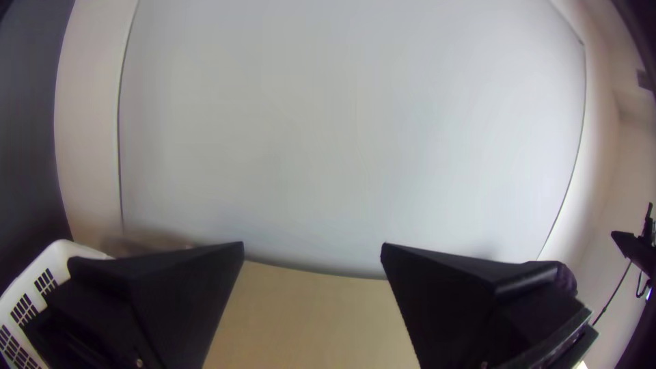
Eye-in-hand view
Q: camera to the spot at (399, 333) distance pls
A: The camera sees the spot at (399, 333) at a depth of 16.3 in.
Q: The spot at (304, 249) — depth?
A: From the viewpoint of this photo, the spot at (304, 249) is 26.4 in away.
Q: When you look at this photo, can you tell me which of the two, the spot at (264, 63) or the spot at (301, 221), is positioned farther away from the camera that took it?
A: From the camera's viewpoint, the farther of the spot at (264, 63) and the spot at (301, 221) is the spot at (301, 221).
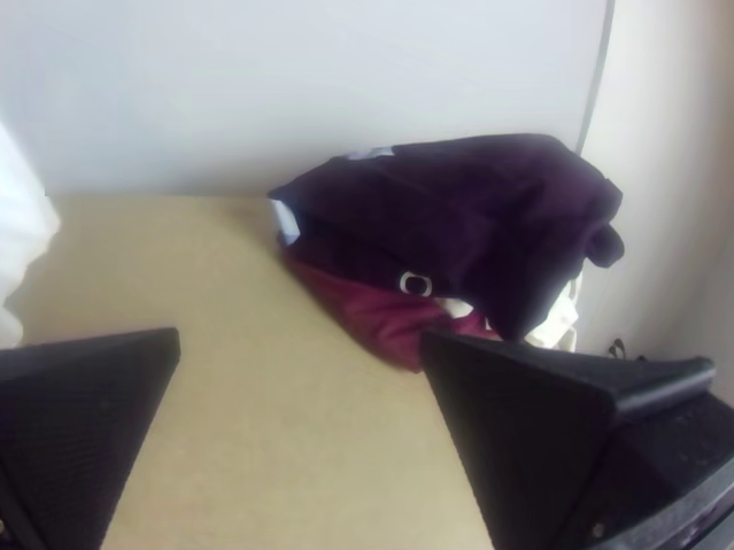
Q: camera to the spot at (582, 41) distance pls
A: The camera sees the spot at (582, 41) at a depth of 21.6 in.
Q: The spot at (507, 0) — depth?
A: From the viewpoint of this photo, the spot at (507, 0) is 19.3 in away.
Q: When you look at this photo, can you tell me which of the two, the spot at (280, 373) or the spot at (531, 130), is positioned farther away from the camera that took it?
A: From the camera's viewpoint, the farther of the spot at (280, 373) and the spot at (531, 130) is the spot at (531, 130).
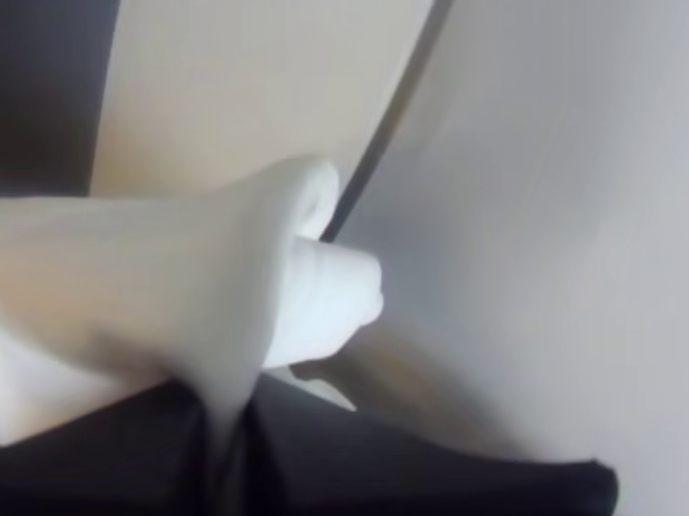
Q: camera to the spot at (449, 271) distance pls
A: The camera sees the spot at (449, 271) at a depth of 24.1 in.
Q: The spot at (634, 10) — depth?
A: From the viewpoint of this photo, the spot at (634, 10) is 15.7 in away.
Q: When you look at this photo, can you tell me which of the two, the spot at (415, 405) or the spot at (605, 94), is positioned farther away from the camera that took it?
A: From the camera's viewpoint, the farther of the spot at (415, 405) and the spot at (605, 94) is the spot at (415, 405).
